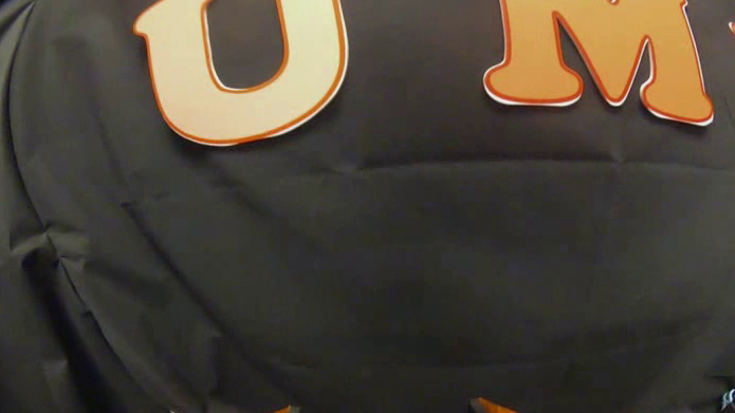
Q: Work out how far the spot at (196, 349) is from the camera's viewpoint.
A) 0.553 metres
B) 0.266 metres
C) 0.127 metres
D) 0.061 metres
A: A)
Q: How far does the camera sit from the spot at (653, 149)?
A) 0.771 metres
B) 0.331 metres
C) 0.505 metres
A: B)
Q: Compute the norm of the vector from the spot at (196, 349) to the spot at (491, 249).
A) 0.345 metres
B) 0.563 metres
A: B)
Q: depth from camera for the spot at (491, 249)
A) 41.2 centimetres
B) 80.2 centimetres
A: A)
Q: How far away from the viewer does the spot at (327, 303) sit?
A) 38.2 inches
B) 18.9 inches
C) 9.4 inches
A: B)
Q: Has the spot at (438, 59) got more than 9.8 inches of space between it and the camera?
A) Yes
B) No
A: A)
